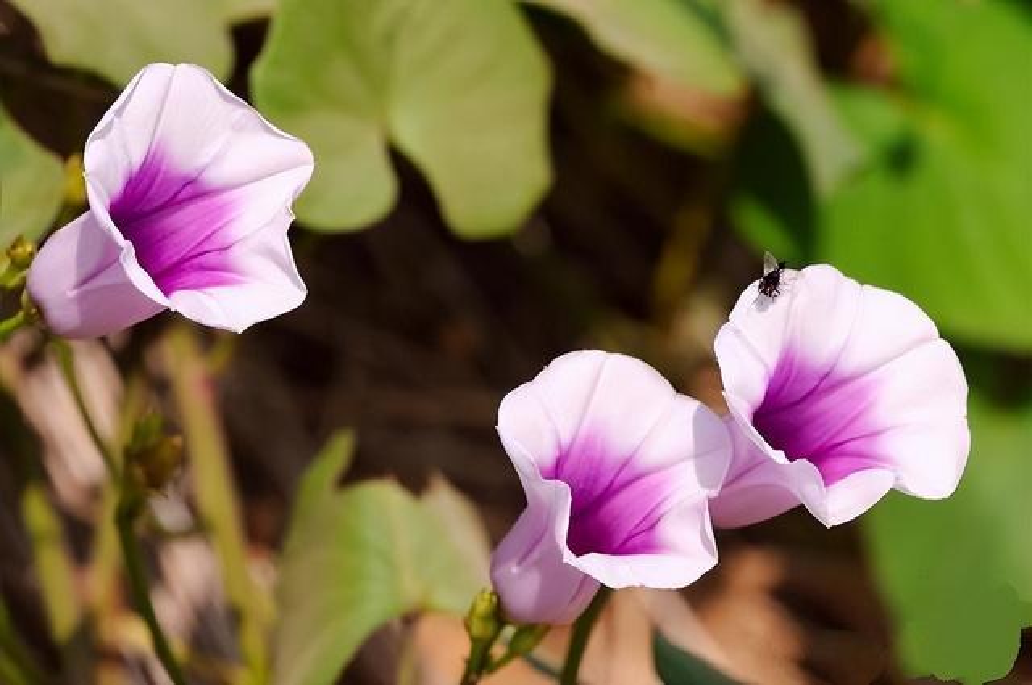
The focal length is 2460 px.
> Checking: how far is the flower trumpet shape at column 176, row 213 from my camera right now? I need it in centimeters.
Depth: 47.7 centimeters.
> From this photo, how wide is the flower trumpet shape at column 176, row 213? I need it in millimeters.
My estimate is 51 millimeters.
